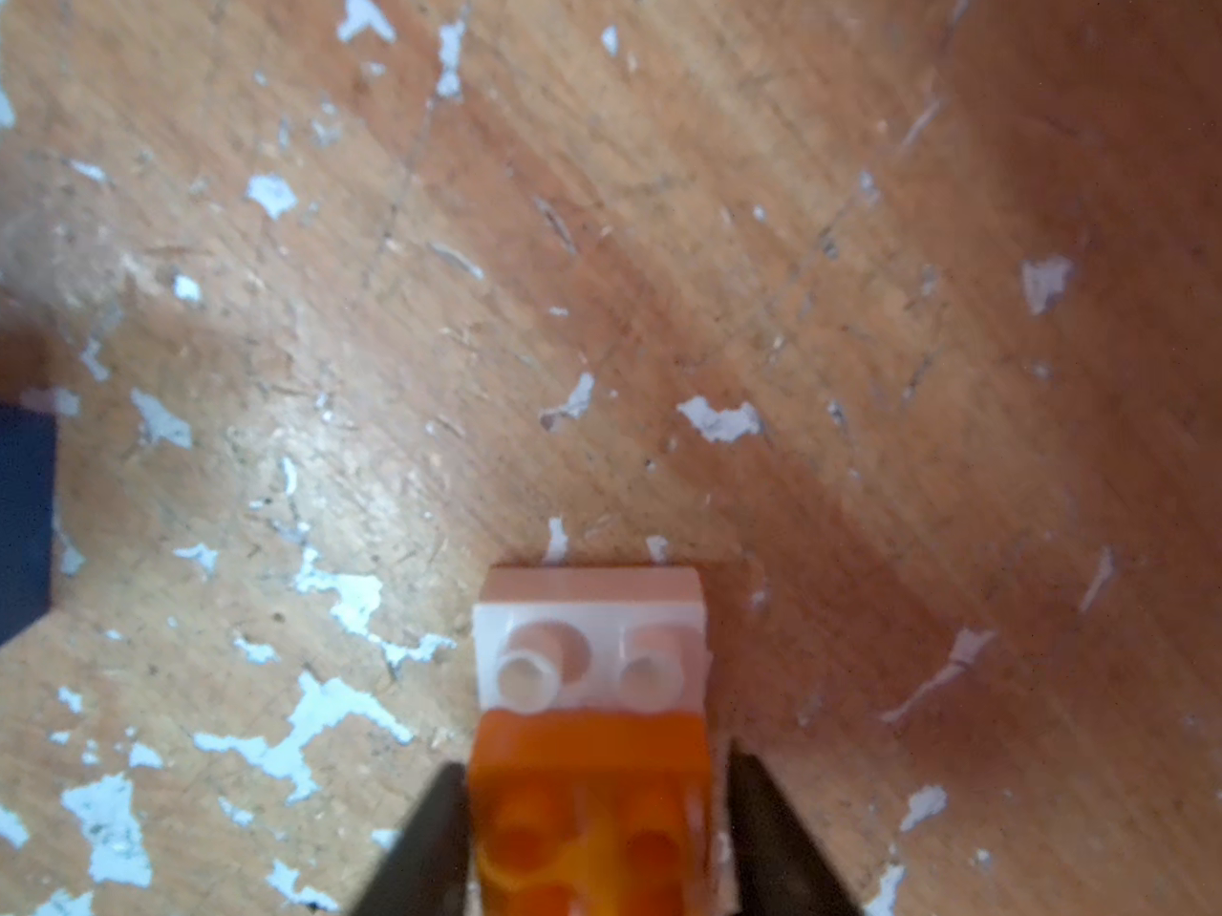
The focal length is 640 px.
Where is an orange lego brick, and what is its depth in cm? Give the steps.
Pixel: (595, 871)
Endpoints: (476, 862), (707, 862)
Apparent size = 707 - 476 = 231 px
Actual size ≈ 3.0 cm
Distance = focal length · actual size / apparent size = 640 · 3.0 / 231 = 8.3 cm
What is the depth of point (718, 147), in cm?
8.0
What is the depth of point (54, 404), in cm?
9.1
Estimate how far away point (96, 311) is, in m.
0.087
